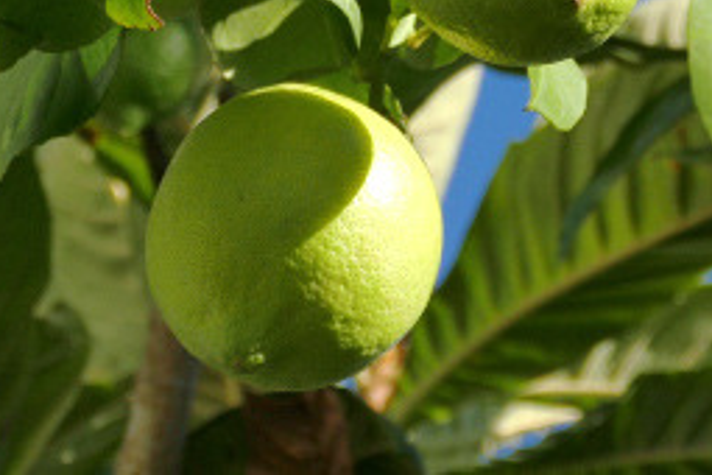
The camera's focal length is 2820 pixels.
Q: width check, the yellowish green lemon located at 294,238 vs 100 mm: is it wider
A: No
Q: Checking: how far is the yellowish green lemon located at 294,238 from my camera right now?
A: 647 mm
